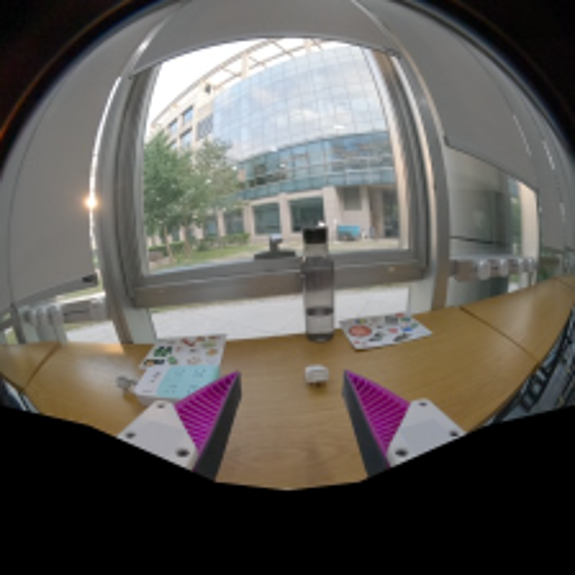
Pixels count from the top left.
**How far do you reckon point (399,175) is from the wooden desk near (283,424)?
1. 45.4 inches 2. 28.0 inches**
2

**What's the z-distance of point (394,435) from the camera?
1. 0.3 inches 2. 1.4 inches 3. 0.7 inches 4. 2.9 inches**
4

**depth of the tall bottle near (319,286)
1. 18.2 inches 2. 9.8 inches**
1

**Report the point-to-point distance between the charger near (317,376) and the tall bottle near (319,286).
1. 10.8 inches 2. 15.6 inches 3. 7.4 inches 4. 22.7 inches**
3

**How far is the charger near (317,376) from where the picture was taken?
1. 13.6 inches 2. 21.7 inches 3. 34.5 inches 4. 55.0 inches**
1

